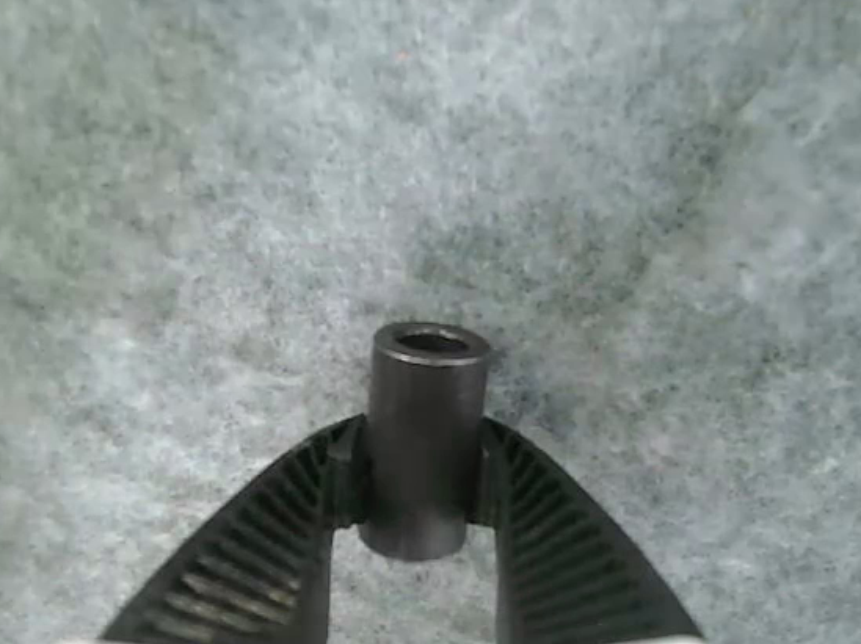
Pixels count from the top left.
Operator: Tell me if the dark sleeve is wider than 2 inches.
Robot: no
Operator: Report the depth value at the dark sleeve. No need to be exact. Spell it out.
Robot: four inches
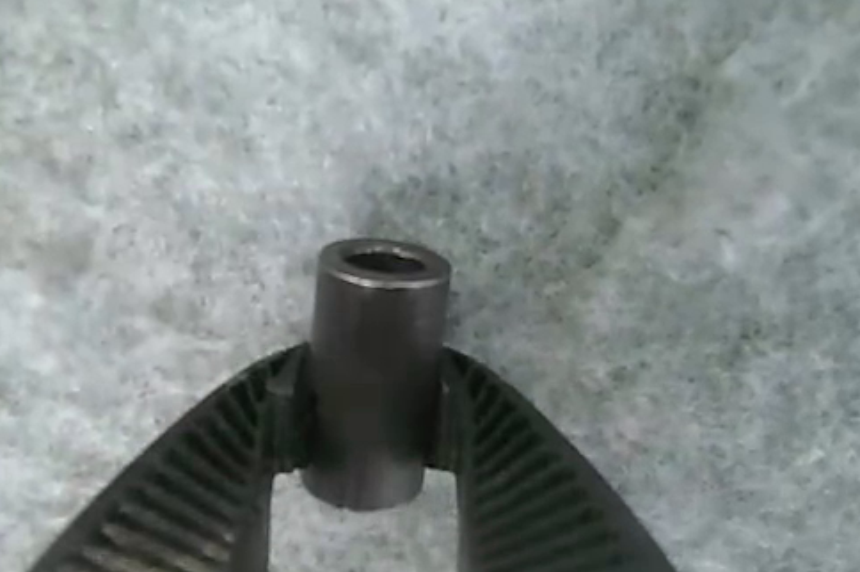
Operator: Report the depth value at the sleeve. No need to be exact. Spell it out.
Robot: four inches
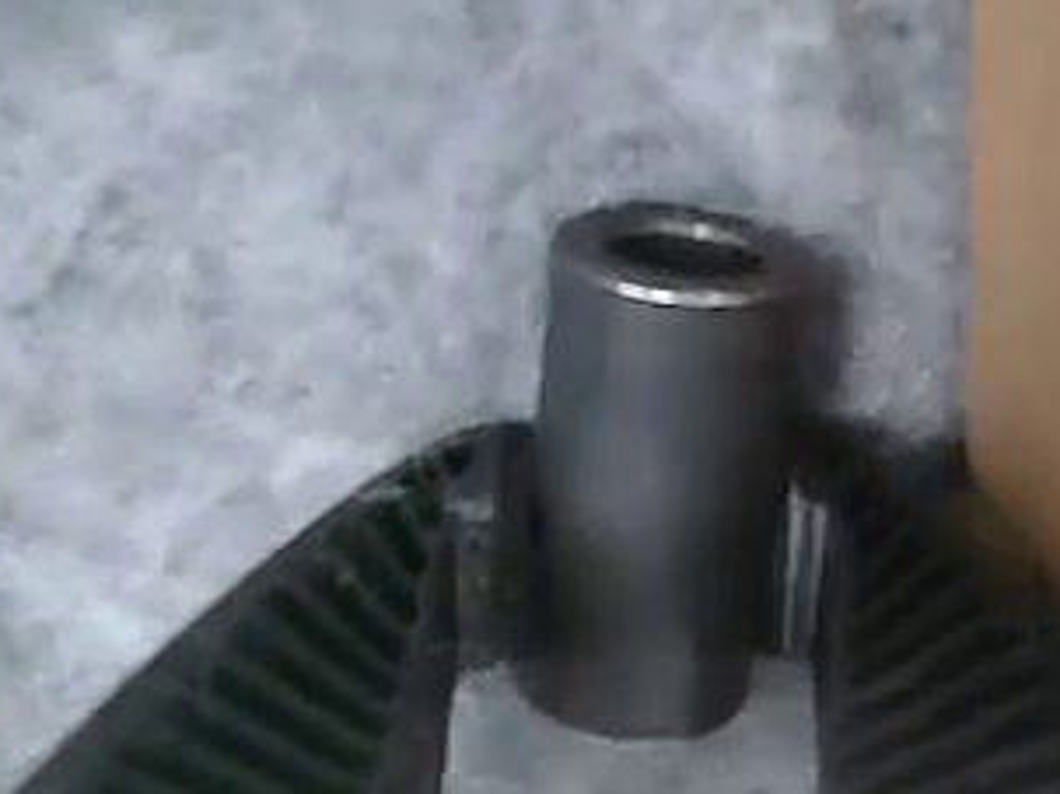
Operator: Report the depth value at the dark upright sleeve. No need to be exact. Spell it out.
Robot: four inches
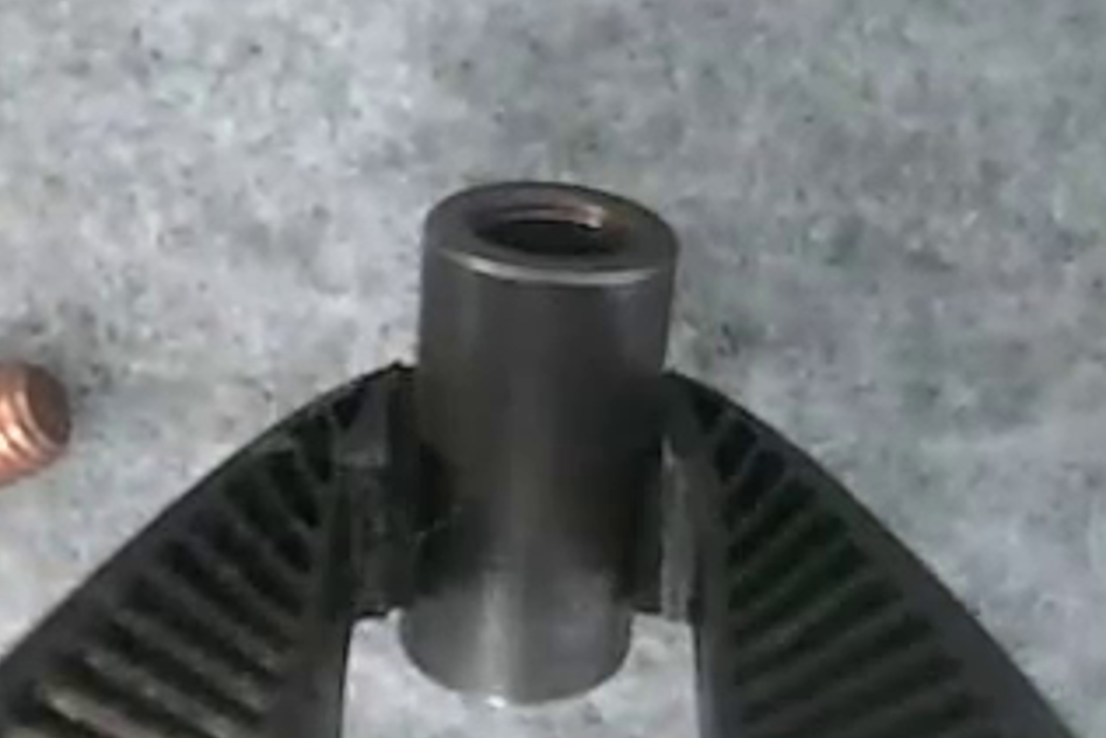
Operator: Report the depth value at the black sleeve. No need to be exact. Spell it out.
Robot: four inches
